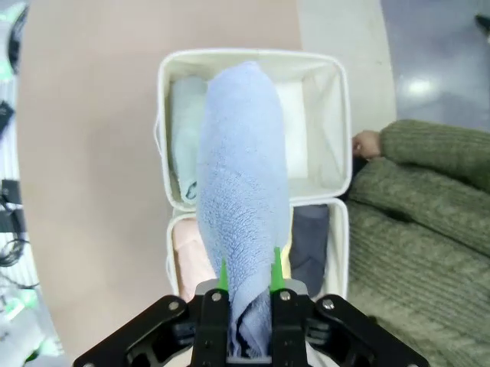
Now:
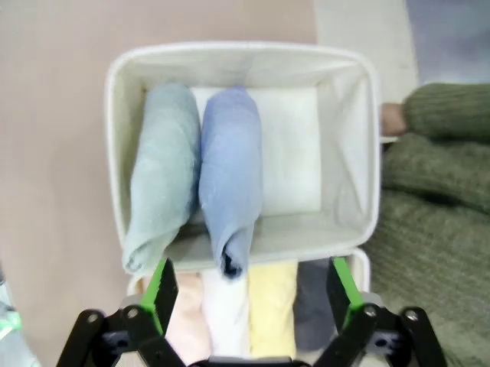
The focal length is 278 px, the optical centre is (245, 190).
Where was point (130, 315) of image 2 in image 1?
on the gripper
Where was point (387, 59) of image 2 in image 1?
[363, 55]
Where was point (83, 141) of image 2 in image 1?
[115, 122]
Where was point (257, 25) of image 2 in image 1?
[256, 33]
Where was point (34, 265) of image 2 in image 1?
[62, 234]
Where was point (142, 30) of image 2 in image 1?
[164, 34]
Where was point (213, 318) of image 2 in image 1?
hidden
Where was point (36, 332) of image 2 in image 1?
[58, 301]
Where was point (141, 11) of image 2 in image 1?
[162, 18]
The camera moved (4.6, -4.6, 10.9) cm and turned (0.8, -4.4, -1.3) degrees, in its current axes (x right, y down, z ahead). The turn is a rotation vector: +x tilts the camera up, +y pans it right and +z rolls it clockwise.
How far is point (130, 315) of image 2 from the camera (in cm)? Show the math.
Same point in image 1: it moves with the camera, so can't triangulate
Estimated depth ≈ 8.8 cm
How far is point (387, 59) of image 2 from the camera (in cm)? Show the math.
Same point in image 1: (363, 55)
Lens distortion: too large to triangulate
Estimated depth ≈ 131.4 cm
